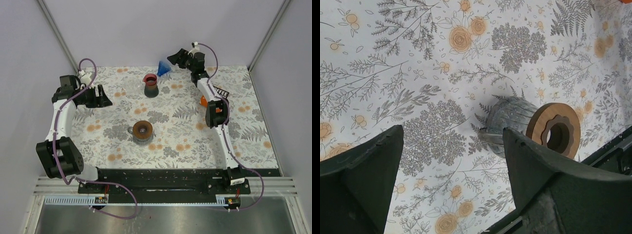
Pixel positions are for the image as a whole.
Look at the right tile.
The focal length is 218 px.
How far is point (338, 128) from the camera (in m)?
0.278
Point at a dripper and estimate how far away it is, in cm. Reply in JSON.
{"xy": [521, 120], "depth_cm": 31.4}
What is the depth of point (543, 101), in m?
0.433
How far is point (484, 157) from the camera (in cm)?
38.0
